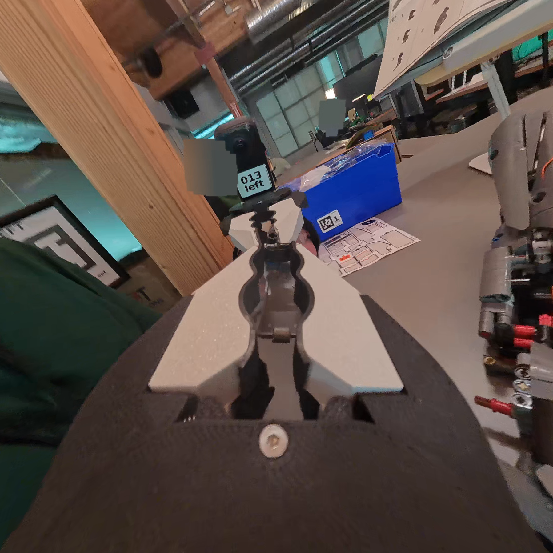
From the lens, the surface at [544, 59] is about 148.7 cm away.
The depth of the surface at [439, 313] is 21.8 cm.
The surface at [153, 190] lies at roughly 60.5 cm from the camera.
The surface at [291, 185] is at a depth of 44.7 cm.
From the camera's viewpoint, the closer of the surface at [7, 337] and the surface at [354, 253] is the surface at [7, 337].
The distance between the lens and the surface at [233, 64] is 472.3 cm.
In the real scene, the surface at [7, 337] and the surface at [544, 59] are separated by 267.3 cm, point to point.
